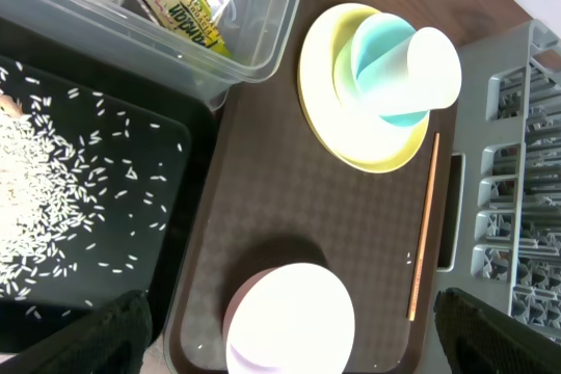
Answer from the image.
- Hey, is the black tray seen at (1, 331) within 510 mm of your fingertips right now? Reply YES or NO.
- YES.
